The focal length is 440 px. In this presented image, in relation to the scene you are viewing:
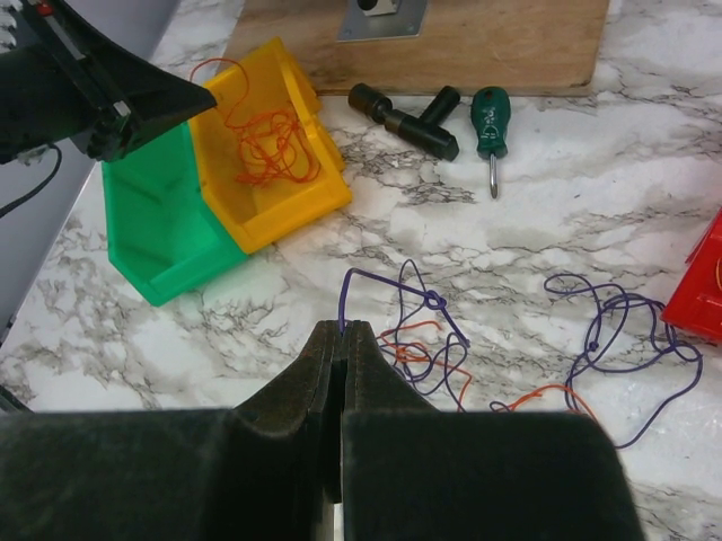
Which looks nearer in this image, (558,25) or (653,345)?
(653,345)

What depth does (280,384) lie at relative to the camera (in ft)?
0.295

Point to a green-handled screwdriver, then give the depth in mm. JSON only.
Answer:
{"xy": [491, 118], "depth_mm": 372}

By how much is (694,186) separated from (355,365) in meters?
0.340

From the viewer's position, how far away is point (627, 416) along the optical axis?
11.64 inches

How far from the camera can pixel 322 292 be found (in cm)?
41.9

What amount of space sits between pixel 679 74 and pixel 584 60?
0.072 meters

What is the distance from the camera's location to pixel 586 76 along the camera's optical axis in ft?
1.200

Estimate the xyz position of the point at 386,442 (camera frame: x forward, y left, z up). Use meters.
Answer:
(0.032, -0.002, -0.012)

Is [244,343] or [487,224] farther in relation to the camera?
[244,343]

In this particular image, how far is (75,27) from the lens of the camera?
28.9 cm

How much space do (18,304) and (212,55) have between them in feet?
1.504

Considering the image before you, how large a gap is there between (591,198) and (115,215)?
450 millimetres

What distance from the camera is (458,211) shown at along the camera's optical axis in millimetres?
389

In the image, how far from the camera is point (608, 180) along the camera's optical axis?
0.346m

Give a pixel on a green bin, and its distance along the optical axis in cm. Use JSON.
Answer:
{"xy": [159, 225], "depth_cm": 51.3}

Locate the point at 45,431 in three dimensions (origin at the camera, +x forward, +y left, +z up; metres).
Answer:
(0.033, 0.024, -0.012)

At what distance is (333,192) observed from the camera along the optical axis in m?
0.402

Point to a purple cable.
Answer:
[389,281]
